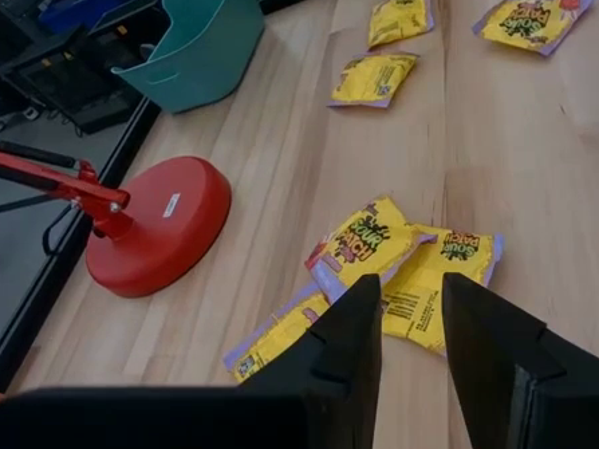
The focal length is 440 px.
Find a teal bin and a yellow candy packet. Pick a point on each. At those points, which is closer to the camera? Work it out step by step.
Teal bin: at (189, 75), depth ≈ 49.5 cm
Yellow candy packet: at (465, 253), depth ≈ 26.3 cm
Compare the depths: 26.3 < 49.5
Closer to the camera: yellow candy packet
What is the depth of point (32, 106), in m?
3.29
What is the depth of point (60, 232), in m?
0.46
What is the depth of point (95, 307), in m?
0.39
